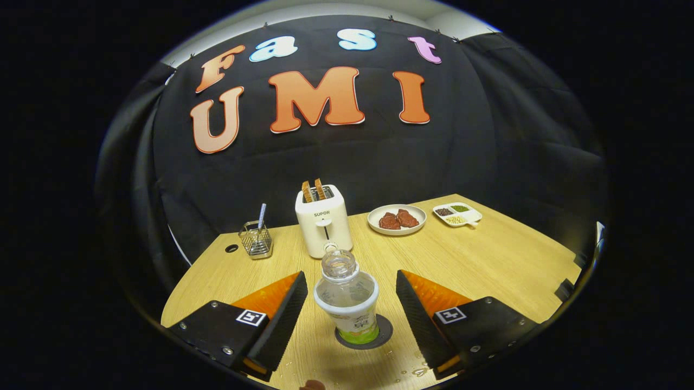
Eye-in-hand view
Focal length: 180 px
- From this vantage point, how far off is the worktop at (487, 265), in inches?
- 12.0 inches
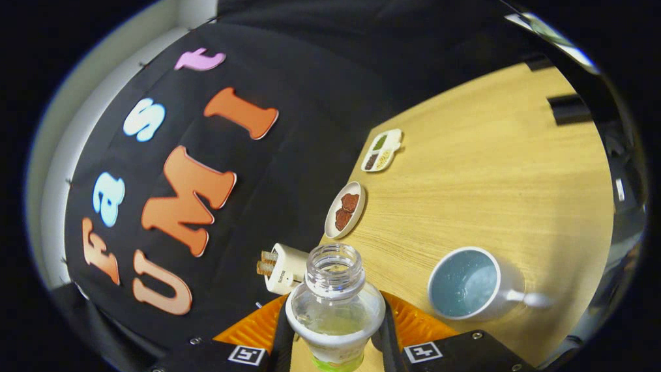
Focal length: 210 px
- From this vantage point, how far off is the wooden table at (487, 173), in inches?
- 11.9 inches
